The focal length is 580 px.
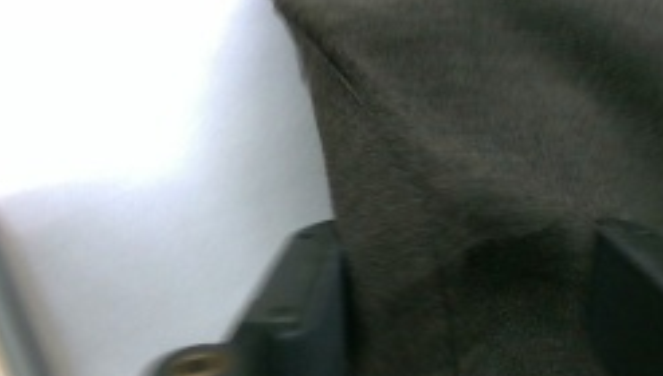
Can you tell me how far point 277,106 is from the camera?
0.275m

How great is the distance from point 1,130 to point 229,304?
0.114 metres

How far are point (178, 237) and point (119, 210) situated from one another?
25 mm

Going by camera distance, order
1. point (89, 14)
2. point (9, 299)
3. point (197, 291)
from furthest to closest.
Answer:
1. point (89, 14)
2. point (197, 291)
3. point (9, 299)

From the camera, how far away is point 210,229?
245mm

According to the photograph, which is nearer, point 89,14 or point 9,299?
point 9,299

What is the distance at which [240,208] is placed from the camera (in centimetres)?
25.1

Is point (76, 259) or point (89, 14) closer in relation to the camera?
point (76, 259)

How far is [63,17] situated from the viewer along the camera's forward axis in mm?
281

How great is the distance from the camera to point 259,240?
24.5cm

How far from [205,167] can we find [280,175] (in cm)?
3.1

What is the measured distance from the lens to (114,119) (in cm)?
26.2

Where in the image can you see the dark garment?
[607,157]

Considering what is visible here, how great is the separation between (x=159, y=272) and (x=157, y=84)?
3.40 inches

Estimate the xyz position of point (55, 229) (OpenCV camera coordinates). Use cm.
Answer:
(-10.3, 1.6, 23.8)

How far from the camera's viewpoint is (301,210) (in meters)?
0.254

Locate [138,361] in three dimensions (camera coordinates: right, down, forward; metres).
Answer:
(-0.069, 0.063, 0.220)

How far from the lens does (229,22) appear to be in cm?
29.2
